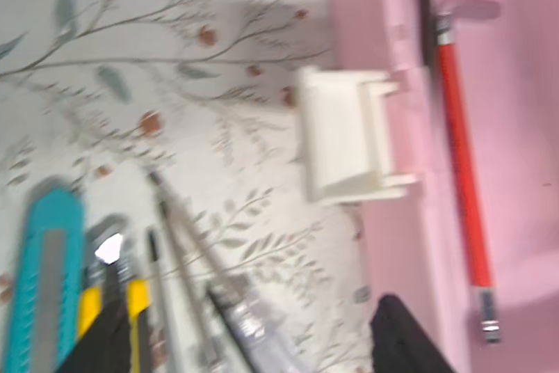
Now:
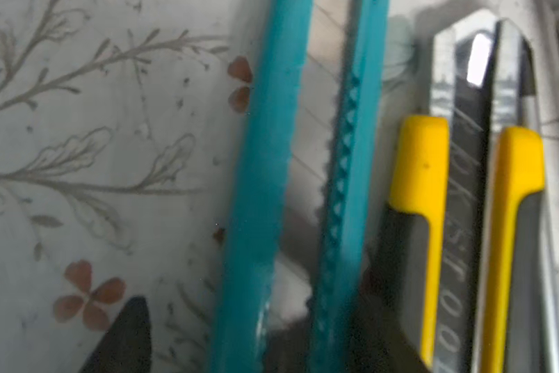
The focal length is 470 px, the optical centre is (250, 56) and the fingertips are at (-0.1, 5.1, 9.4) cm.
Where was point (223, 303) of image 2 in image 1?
out of view
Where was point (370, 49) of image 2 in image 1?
[72, 259]
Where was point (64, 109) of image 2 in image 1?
out of view
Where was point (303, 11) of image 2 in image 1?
[37, 246]
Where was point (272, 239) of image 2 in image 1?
[26, 370]
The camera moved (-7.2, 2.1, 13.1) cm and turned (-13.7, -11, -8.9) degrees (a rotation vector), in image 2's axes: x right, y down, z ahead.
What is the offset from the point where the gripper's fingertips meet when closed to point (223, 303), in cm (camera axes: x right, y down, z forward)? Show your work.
Match in image 1: out of view, so can't triangulate
Depth ≈ 9.3 cm
Right of the camera ≈ -0.5 cm
Down from the camera ≈ 4.6 cm
From the fingertips = (right, down, depth) - fingertips = (-0.5, 4.6, 9.3) - (-0.1, 5.1, 9.4) = (-0.4, -0.5, -0.1) cm
Between the fingers? yes
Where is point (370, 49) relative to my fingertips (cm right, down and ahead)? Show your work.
Match in image 1: (72, 259)
Lens distortion: small
Corrected for the turn = (72, 259) rotated by (13.7, 11, 8.9) degrees = (160, 110)
Shift in x = 160 - 370 = -210 px
Pixels from centre = 160 - 250 = -90 px
Depth = (focal length · move right - pixels from centre · move ahead) / shift = (470 · (-7.2) - (-90) · 13.1) / (-210) = (-3384 - (-1179)) / (-210) = -2205 / (-210) = 10.5 cm
Right of the camera = (x - centre x) · depth / focal length = (370 - 250) · 10.5 / 470 = 2.7 cm
Down from the camera = (y - centre y) · depth / focal length = (49 - 56) · 10.5 / 470 = -0.2 cm
From the fingertips = (right, down, depth) - fingertips = (2.7, -0.2, 10.5) - (-0.1, 5.1, 9.4) = (2.8, -5.3, 1.1) cm
Between the fingers? no
